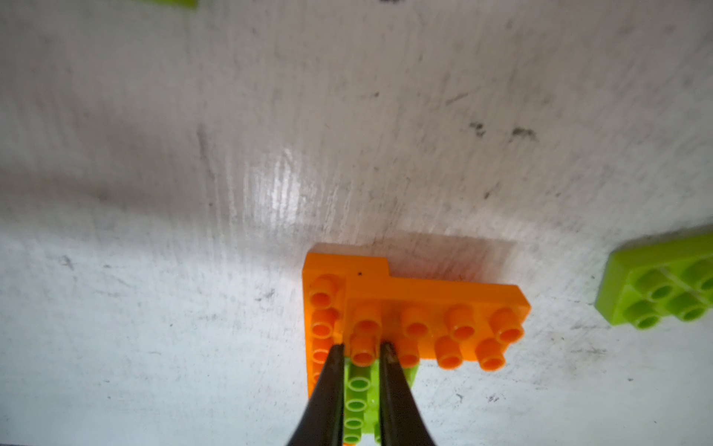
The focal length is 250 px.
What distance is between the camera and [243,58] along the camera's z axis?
68 mm

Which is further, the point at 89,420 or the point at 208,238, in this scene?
the point at 89,420

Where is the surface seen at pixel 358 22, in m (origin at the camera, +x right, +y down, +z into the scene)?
(0.000, -0.049, 0.066)

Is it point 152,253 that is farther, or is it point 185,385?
point 185,385

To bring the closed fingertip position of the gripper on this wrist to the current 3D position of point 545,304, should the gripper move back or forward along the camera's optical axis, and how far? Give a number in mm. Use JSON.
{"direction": "forward", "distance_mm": 28}

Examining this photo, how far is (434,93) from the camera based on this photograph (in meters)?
0.075

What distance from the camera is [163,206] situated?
0.287 feet

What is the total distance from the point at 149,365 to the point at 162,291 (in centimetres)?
5.3

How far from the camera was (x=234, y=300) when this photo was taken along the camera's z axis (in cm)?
11.0

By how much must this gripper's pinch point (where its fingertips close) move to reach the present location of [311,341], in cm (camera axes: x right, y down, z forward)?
(-2.0, -0.3, 1.0)

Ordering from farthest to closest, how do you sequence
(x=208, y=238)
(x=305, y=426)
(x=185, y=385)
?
(x=185, y=385), (x=208, y=238), (x=305, y=426)

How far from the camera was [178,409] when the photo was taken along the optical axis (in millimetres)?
150

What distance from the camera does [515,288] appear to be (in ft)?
0.307

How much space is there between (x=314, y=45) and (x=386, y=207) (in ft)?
0.170

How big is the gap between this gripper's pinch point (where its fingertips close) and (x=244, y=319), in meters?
0.058

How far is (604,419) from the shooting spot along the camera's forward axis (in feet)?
0.618

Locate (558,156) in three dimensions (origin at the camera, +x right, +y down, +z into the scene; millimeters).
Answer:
(70, -21, 87)

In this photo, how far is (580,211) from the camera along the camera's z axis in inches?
3.86

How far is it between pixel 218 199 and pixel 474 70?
0.297 ft

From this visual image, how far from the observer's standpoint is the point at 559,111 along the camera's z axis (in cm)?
8.0

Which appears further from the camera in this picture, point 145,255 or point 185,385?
point 185,385

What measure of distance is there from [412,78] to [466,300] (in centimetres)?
7.0

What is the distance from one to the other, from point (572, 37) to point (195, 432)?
26.2 cm

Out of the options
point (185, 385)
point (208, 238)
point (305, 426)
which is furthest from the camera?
point (185, 385)

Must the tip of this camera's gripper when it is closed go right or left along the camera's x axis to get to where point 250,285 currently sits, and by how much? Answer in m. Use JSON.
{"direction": "left", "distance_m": 0.046}

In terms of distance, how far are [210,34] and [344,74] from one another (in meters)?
0.036

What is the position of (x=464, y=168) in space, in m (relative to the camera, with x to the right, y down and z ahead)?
(0.037, -0.017, 0.087)
